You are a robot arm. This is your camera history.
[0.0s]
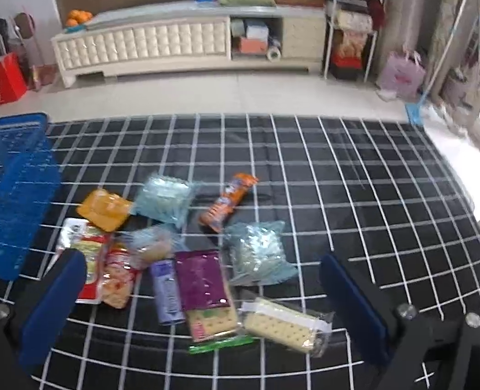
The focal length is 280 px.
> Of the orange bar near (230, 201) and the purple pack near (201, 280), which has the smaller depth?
That's the purple pack.
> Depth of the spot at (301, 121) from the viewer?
Depth: 52.7 cm.
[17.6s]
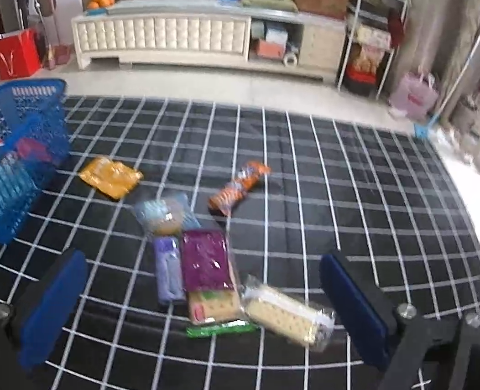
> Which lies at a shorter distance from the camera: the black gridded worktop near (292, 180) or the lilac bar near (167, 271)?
Should be the lilac bar.
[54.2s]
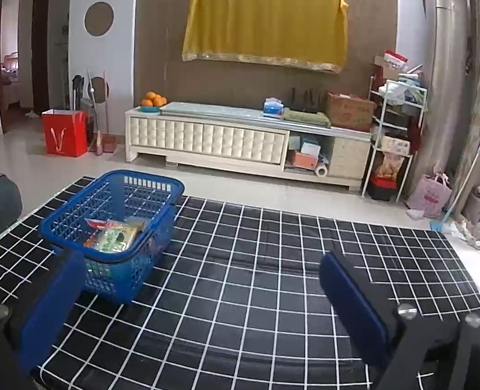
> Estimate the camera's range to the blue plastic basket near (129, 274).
Somewhere near 36.9 cm.
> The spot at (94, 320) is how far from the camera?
That's 35.9 cm.
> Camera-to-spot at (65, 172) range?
I'd say 167.6 cm.
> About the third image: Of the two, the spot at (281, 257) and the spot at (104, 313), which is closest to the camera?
The spot at (104, 313) is closer.
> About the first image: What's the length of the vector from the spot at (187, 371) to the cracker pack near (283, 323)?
I get 11.0 cm.
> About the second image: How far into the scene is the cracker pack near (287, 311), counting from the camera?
Roughly 27.1 cm from the viewpoint.
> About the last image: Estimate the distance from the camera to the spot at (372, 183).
Roughly 177.9 cm.
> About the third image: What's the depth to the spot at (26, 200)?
Somewhere near 129.5 cm.
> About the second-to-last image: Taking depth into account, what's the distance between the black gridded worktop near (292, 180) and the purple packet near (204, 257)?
Around 19.5 cm, point to point.
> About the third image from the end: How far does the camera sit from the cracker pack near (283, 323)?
26.7 cm, roughly.
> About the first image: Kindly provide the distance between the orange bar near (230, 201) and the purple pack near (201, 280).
11.8 cm or so.
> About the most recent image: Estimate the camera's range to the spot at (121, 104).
Roughly 208.0 cm from the viewpoint.
